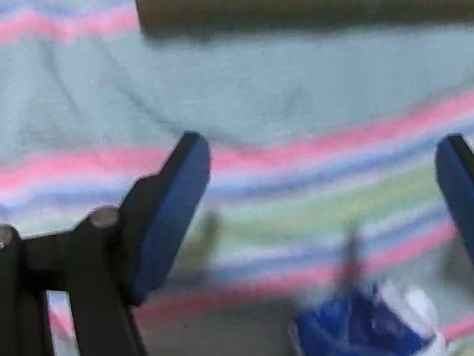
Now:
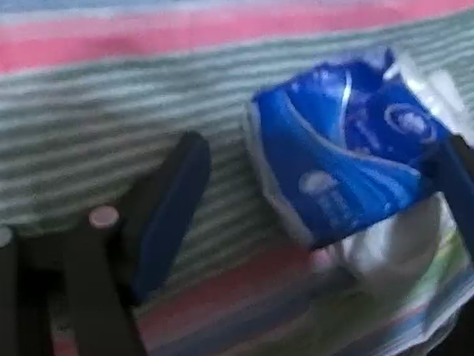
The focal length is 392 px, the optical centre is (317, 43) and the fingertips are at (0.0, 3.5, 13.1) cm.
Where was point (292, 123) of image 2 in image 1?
[317, 332]
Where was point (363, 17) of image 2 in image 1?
[359, 268]
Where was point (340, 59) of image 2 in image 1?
[345, 293]
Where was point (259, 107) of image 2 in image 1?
[297, 324]
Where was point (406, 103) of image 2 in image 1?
[385, 319]
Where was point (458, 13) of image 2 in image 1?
[428, 250]
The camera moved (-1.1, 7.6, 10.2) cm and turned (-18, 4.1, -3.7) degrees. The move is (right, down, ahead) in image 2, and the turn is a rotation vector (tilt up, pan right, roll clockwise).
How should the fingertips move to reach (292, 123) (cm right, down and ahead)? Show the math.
In image 1: (317, 332)
Lens distortion: too large to triangulate
Depth by eye ≈ 11.3 cm
Right of the camera = (x − centre x) × depth ÷ focal length = (292 − 317) × 11.3 ÷ 392 = -0.7 cm
Down from the camera = (y − centre y) × depth ÷ focal length = (123 − 43) × 11.3 ÷ 392 = 2.3 cm
From the fingertips = (right, down, depth) − fingertips = (-0.7, 2.3, 11.3) − (0.0, 3.5, 13.1) = (-0.7, -1.2, -1.8) cm
Between the fingers? maybe
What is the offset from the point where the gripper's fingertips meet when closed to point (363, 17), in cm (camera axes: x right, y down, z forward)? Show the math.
In image 1: (359, 268)
Lens distortion: too large to triangulate
Depth by eye ≈ 13.9 cm
Right of the camera = (x − centre x) × depth ÷ focal length = (363 − 317) × 13.9 ÷ 392 = 1.6 cm
Down from the camera = (y − centre y) × depth ÷ focal length = (17 − 43) × 13.9 ÷ 392 = -0.9 cm
From the fingertips = (right, down, depth) − fingertips = (1.6, -0.9, 13.9) − (0.0, 3.5, 13.1) = (1.6, -4.4, 0.8) cm
Between the fingers? no
